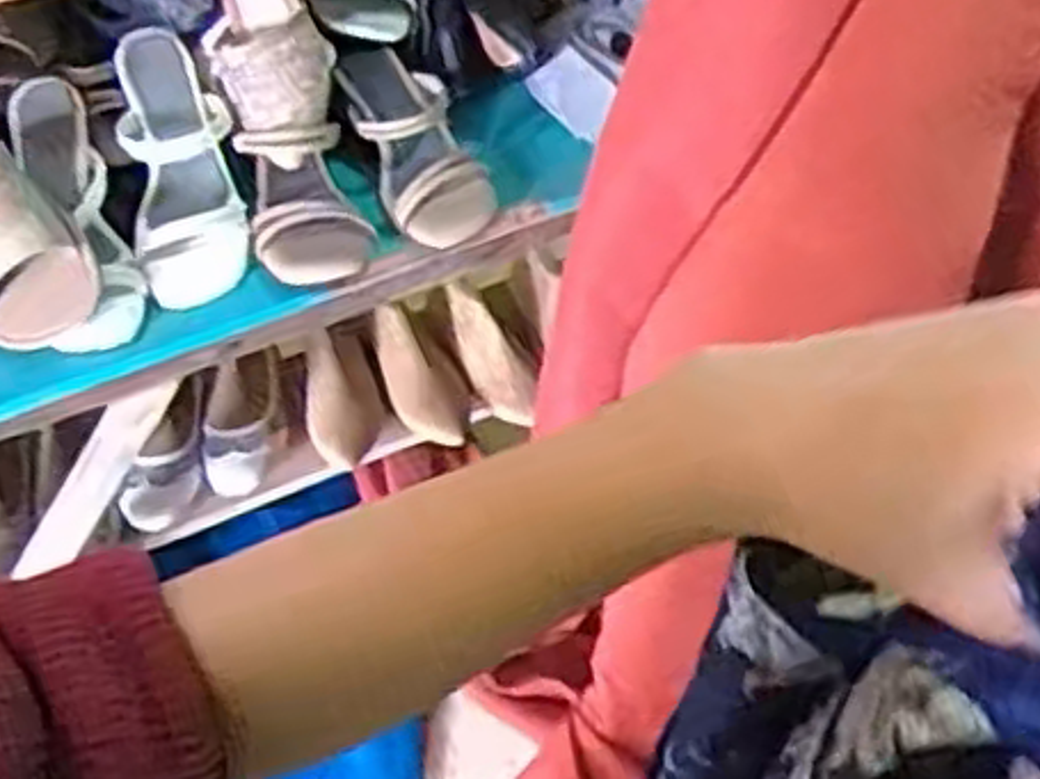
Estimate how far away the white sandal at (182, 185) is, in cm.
108.9
